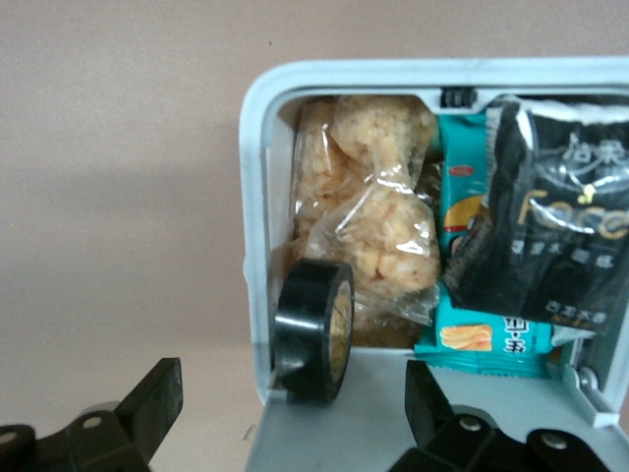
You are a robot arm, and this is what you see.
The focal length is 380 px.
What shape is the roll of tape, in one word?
Ring

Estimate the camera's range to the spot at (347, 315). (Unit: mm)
167 millimetres

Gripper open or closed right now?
Open, jaws apart

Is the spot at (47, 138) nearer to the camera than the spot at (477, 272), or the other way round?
the spot at (477, 272)

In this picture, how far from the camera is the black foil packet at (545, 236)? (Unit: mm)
115 millimetres

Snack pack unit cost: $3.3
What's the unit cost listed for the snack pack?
The snack pack's unit cost is $3.3.

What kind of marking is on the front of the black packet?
It has white and gold lettering printed on it.

